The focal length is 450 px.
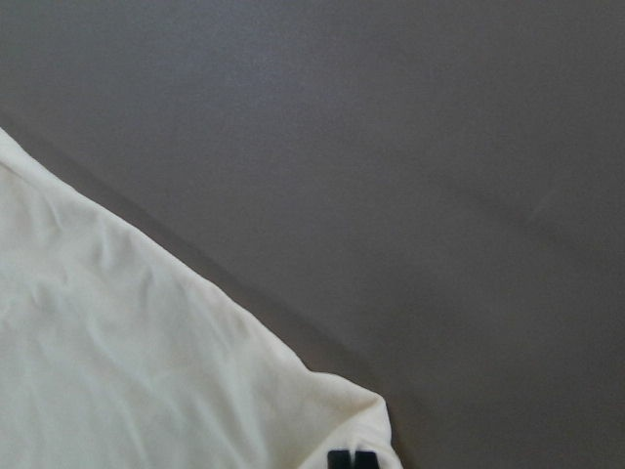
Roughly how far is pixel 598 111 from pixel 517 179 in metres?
0.038

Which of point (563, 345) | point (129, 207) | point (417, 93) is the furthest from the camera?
point (129, 207)

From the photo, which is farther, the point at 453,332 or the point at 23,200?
the point at 23,200

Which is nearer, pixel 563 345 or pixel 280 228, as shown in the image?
pixel 563 345

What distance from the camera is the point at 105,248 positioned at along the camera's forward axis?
8.23 inches

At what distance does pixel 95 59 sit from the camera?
232mm

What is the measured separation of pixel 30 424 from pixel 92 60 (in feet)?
0.593

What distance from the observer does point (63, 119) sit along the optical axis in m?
0.233

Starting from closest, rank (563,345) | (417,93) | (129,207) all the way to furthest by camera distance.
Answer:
1. (563,345)
2. (417,93)
3. (129,207)

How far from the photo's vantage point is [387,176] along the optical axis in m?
0.186

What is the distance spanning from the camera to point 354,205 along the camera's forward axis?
0.188 m

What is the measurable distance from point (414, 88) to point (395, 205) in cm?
5.0

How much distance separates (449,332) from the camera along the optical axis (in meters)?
0.173

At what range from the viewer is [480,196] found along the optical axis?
176 millimetres

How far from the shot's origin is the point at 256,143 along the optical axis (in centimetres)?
20.3

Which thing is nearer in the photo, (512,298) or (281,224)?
(512,298)

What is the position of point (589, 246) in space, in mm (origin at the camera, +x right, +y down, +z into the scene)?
(100, 5, 164)

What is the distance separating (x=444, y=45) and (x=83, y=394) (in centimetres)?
21.9

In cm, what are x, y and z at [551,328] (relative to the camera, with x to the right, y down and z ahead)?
(8.6, 3.5, 16.4)

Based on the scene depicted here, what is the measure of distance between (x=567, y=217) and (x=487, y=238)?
0.029 metres

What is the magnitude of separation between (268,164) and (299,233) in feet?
0.113

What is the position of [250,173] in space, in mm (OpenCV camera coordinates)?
(-28, -27, 202)

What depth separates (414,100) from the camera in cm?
18.8
